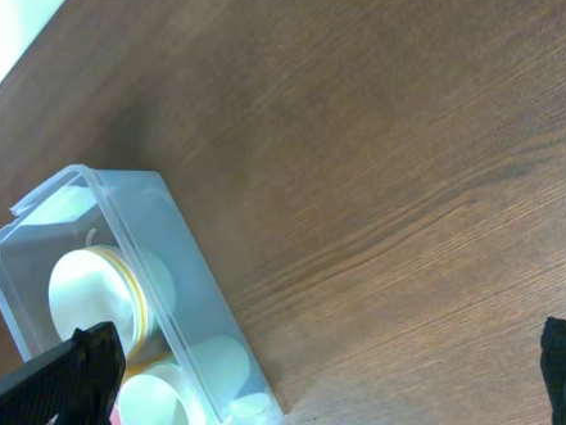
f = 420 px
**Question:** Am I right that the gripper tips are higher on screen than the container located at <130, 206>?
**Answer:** no

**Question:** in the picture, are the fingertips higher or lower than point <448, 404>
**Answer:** higher

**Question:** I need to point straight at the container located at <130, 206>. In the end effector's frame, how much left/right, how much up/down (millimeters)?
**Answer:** 177 mm to the left and 97 mm down

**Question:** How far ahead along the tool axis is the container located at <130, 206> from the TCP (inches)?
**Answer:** 10.5 in

